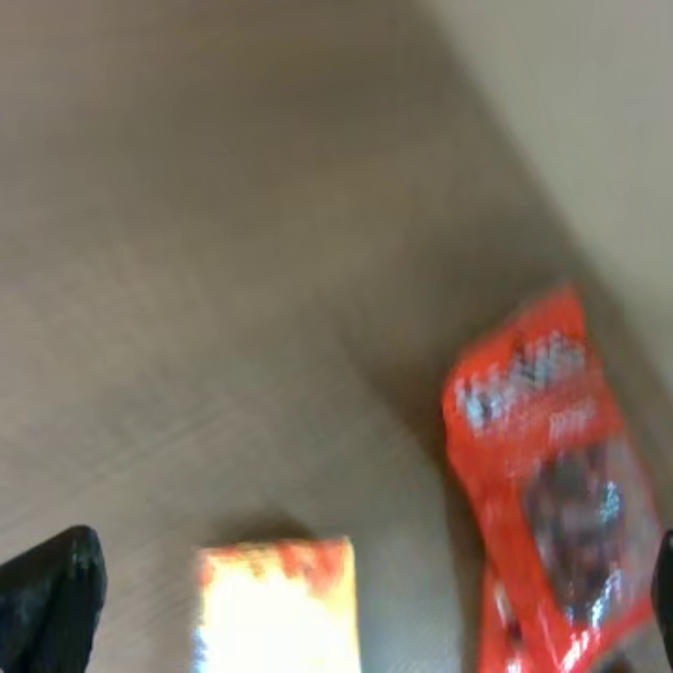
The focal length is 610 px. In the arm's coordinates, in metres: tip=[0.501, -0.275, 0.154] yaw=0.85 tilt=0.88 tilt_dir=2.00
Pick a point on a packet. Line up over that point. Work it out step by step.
Packet: at (541, 455)
Going straight down, the gripper lands at: (192, 558)
Gap right in the image ~ 0.146 m
Gap up in the image ~ 0.046 m
Image right, in the arm's axes = (cos(yaw), sin(yaw)) = (cos(0.85), sin(0.85)) = (0.660, 0.751)
Image up, in the arm's axes = (-sin(yaw), cos(yaw)) = (-0.751, 0.660)
Move = gap right * image right + gap up * image up = 0.146 * (0.660, 0.751) + 0.046 * (-0.751, 0.660) = (0.062, 0.140) m
New position = tip + move = (0.501, -0.275) + (0.062, 0.140) = (0.563, -0.135) m
Length of the move = sqrt(0.062**2 + 0.140**2) = 0.153 m
Already lined up (within 0.02 m)? 0.153 >= 0.02, so no
